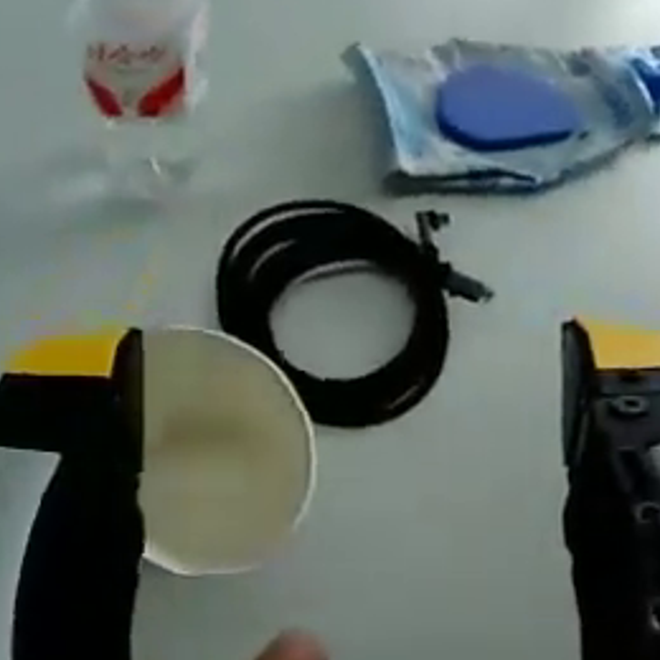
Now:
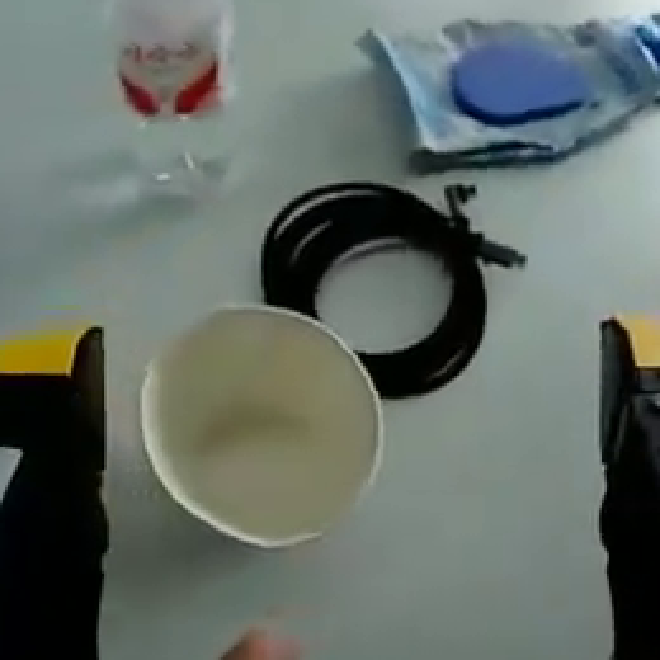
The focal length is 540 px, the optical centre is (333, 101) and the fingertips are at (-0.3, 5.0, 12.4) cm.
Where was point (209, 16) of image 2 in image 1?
[181, 18]
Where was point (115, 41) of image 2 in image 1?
[84, 39]
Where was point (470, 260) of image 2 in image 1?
[436, 290]
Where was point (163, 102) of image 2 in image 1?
[127, 104]
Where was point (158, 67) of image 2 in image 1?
[122, 68]
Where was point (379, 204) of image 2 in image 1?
[345, 224]
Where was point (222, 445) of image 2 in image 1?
[159, 470]
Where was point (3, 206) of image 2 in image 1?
out of view
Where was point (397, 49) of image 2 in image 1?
[381, 65]
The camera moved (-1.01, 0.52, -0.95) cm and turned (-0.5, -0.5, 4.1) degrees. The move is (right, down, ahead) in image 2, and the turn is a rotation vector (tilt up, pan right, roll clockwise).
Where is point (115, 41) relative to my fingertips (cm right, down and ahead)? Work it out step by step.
In image 1: (84, 39)
Lens distortion: too large to triangulate
Depth: about 21.5 cm
Right of the camera: about -9.3 cm
Down from the camera: about -2.5 cm
Offset = (right, down, depth) - fingertips = (-9.3, -2.5, 21.5) - (-0.3, 5.0, 12.4) = (-9.0, -7.5, 9.1) cm
Between the fingers? no
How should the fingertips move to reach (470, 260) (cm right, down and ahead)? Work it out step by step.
In image 1: (436, 290)
Lens distortion: too large to triangulate
Depth: about 25.4 cm
Right of the camera: about 6.8 cm
Down from the camera: about 7.9 cm
Offset = (right, down, depth) - fingertips = (6.8, 7.9, 25.4) - (-0.3, 5.0, 12.4) = (7.1, 2.9, 13.0) cm
Between the fingers? no
